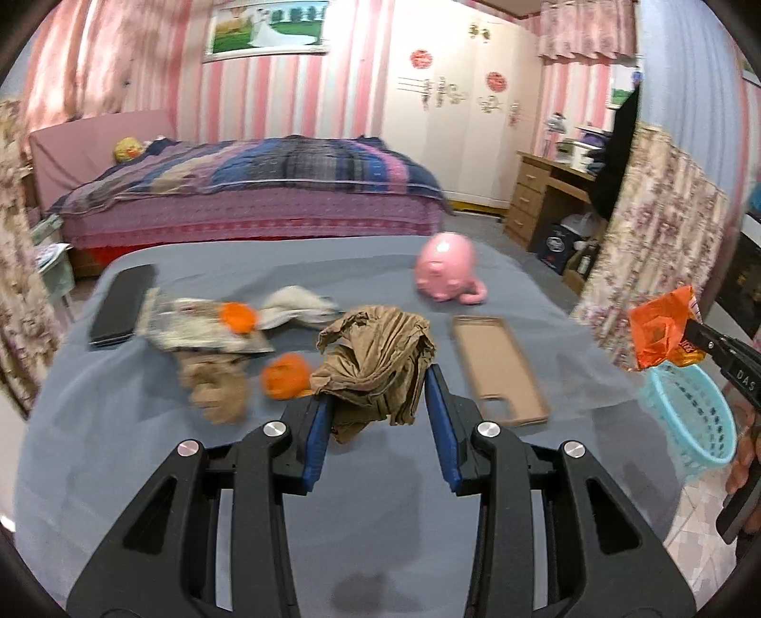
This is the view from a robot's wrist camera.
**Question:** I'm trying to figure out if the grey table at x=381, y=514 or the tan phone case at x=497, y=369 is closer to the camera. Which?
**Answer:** The grey table.

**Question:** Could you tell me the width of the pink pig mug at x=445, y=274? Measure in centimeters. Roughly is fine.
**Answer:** About 8 cm.

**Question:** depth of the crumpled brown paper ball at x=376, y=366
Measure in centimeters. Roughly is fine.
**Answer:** Somewhere near 10 cm.

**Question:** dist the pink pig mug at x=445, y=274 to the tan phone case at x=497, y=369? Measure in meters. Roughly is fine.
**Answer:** Somewhere around 0.13 m.

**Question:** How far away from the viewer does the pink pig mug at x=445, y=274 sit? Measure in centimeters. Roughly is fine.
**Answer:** Maybe 35 cm.

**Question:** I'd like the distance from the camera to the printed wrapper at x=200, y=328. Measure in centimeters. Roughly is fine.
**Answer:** About 24 cm.

